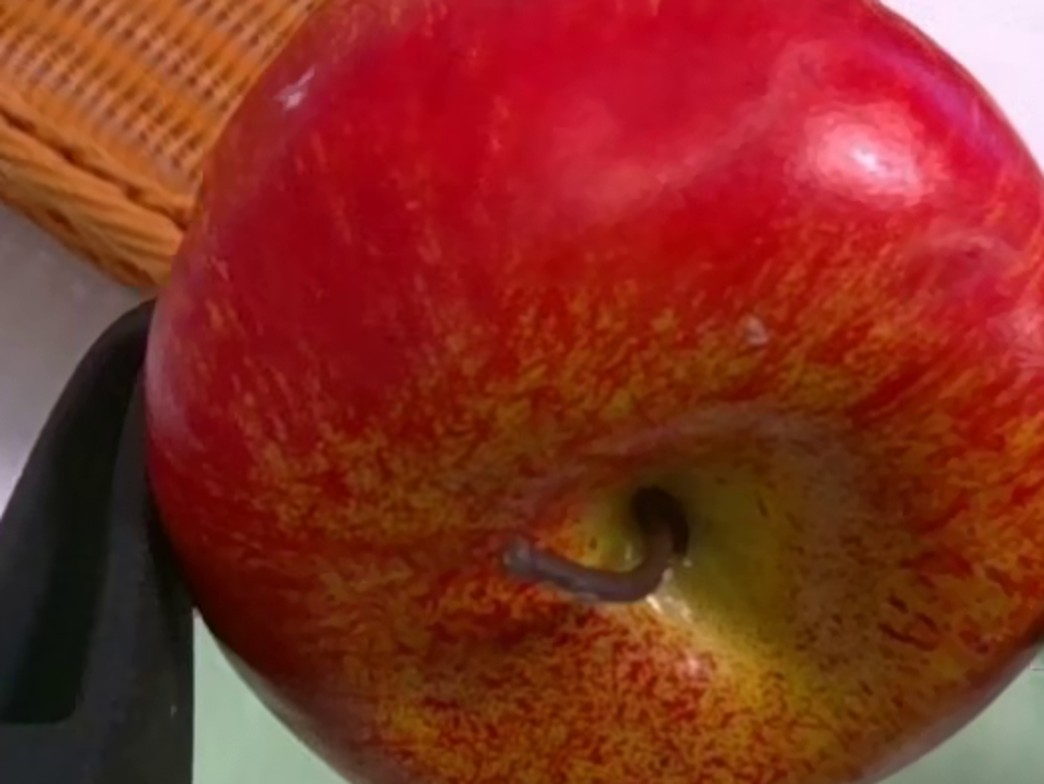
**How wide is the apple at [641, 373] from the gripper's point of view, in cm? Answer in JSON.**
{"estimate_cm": 7.2}

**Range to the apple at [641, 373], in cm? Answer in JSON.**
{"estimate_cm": 7.9}

